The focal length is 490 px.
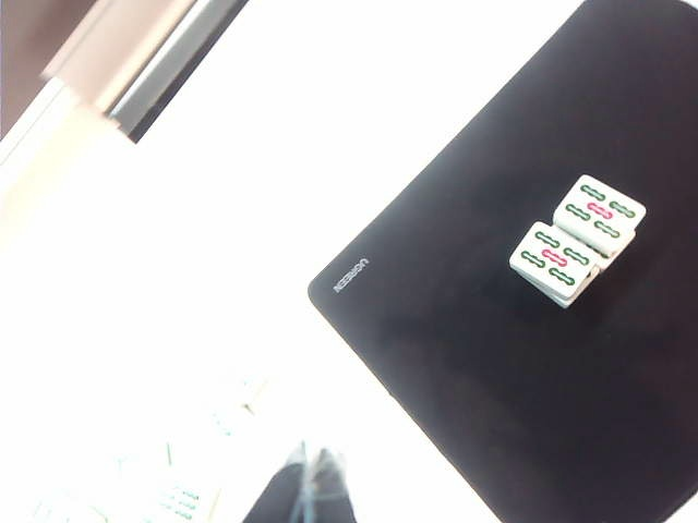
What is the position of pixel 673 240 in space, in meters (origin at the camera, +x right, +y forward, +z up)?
(0.217, 0.342, 0.016)

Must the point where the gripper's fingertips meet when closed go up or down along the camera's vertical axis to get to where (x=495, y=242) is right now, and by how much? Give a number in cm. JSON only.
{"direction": "up", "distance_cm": 5.4}

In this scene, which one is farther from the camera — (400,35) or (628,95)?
(400,35)

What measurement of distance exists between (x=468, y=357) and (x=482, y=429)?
0.167ft

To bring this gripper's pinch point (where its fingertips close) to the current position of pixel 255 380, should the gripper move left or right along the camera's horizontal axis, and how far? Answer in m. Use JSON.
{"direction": "left", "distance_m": 0.074}

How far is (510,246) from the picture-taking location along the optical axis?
0.374 m

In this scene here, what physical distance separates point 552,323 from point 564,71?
19.8cm

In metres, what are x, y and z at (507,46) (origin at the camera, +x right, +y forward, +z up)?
(0.124, 0.412, 0.180)

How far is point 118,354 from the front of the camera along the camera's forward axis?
46.6 centimetres

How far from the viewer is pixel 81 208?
0.520 meters

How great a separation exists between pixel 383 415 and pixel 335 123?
256 mm

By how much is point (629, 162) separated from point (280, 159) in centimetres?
28.7

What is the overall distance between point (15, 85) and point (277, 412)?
44.4cm

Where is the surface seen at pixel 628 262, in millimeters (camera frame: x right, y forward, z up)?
(189, 348, 1)

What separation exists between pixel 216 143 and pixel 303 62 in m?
0.114

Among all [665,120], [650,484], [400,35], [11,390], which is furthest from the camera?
[11,390]

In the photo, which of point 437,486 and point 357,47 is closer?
point 437,486

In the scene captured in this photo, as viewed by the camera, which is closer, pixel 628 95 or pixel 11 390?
pixel 628 95

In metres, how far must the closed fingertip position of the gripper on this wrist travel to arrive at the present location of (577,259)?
0.270

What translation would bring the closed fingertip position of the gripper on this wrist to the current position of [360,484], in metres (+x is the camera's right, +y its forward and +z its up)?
(0.011, 0.279, -0.129)

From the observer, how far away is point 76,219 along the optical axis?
1.700 ft

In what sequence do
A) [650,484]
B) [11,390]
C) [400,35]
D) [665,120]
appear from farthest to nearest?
[11,390] → [400,35] → [665,120] → [650,484]

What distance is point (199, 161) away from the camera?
486 millimetres

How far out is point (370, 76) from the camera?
1.467ft

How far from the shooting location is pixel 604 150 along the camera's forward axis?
0.369 metres

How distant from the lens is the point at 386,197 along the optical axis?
417 millimetres

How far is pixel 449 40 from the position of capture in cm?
43.0
